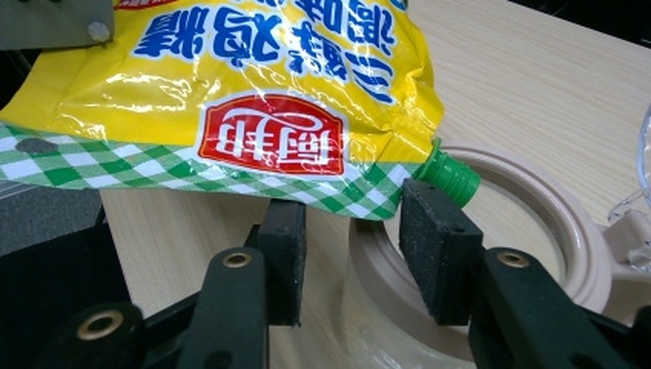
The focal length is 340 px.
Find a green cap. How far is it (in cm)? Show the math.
Location: (444, 172)
Endpoints: (427, 158), (476, 190)
Apparent size = √((476 - 427)² + (190 - 158)²) = 59 px
Actual size ≈ 1.8 cm
Distance from the camera = focal length × actual size / apparent size = 340 × 1.8 / 59 = 10.4 cm
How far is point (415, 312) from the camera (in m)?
0.085
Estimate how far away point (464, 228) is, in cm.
6.9
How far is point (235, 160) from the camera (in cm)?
9.6
